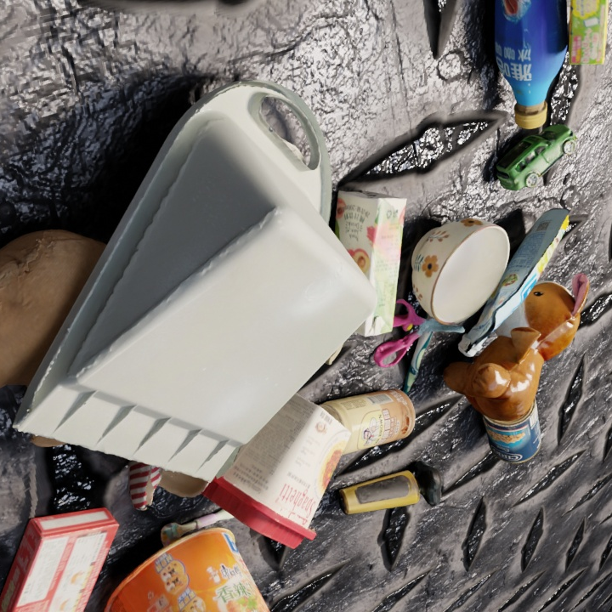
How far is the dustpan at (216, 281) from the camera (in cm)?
56.8
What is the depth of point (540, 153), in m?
0.799
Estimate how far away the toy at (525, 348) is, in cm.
94.7
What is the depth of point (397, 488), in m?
0.960
